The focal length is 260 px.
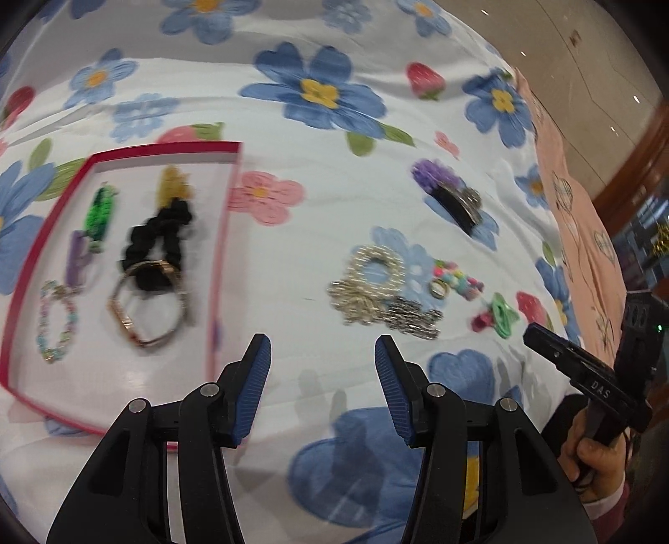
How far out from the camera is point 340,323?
0.205 meters

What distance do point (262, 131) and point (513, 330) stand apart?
41.7cm

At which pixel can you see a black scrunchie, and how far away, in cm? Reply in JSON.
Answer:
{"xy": [159, 234], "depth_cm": 17.7}

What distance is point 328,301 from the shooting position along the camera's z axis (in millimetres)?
212

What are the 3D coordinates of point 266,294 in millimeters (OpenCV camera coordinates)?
(-44, 15, 199)

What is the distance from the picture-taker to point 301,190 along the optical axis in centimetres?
27.2

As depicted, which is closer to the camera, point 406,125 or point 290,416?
point 290,416

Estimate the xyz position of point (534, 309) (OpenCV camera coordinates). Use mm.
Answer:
(331, 54, 299)

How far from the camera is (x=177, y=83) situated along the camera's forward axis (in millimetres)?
288

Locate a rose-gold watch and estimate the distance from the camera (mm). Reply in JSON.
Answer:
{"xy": [125, 322], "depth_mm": 133}

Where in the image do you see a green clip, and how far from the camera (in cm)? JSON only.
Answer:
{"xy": [499, 320], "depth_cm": 24.9}

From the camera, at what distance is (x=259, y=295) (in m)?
0.197

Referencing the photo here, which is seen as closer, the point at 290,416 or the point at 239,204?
the point at 290,416

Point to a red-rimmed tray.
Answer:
[225, 234]

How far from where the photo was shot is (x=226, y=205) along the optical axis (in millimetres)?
215

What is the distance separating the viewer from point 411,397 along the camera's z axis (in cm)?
7.4

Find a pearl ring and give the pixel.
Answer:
(376, 268)

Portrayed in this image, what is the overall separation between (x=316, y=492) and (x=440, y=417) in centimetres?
10.6

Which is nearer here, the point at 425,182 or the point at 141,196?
the point at 141,196

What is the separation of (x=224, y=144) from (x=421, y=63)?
532 millimetres

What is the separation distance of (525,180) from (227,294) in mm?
727

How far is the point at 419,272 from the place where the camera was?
26.4 centimetres

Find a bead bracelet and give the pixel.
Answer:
(54, 322)
